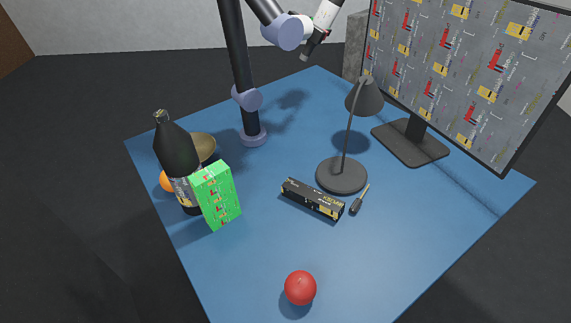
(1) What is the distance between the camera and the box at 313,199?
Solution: 76.5 centimetres
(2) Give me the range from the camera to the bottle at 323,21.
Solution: 87.5 centimetres
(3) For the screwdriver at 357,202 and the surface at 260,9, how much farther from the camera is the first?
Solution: 13.2 centimetres
